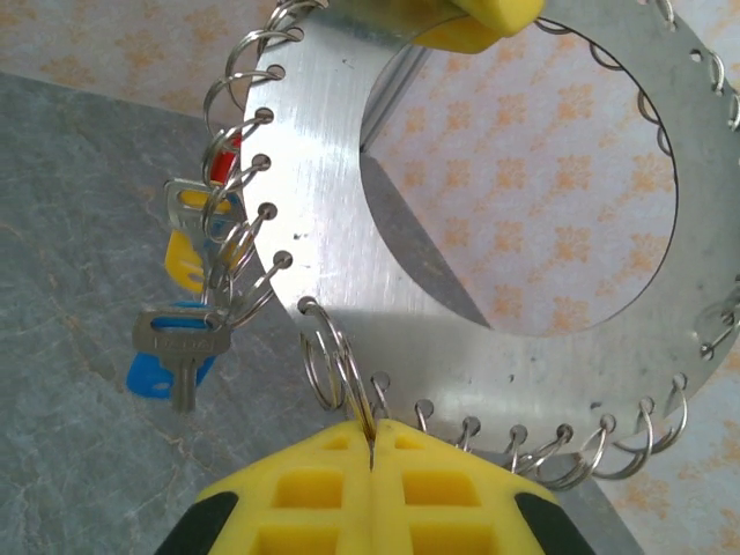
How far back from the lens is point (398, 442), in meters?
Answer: around 0.081 meters
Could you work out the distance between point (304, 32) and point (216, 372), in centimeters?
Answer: around 32.7 centimeters
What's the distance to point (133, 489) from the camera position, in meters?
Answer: around 0.291 meters
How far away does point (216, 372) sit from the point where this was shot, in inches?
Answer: around 14.9 inches
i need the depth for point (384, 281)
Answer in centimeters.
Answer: around 10.4 centimeters
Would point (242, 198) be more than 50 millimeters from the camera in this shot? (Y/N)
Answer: Y
